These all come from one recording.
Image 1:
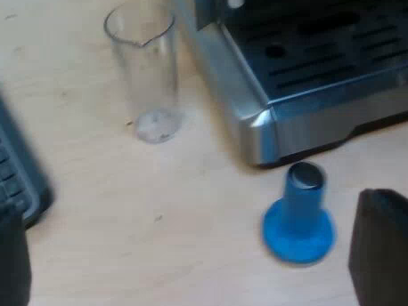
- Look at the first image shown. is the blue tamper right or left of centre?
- Right
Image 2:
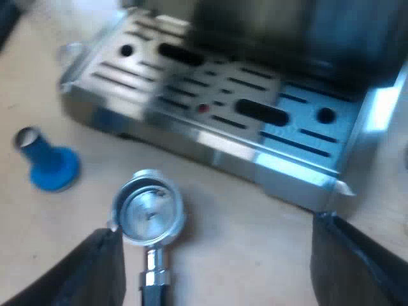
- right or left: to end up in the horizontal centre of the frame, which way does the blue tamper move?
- Right
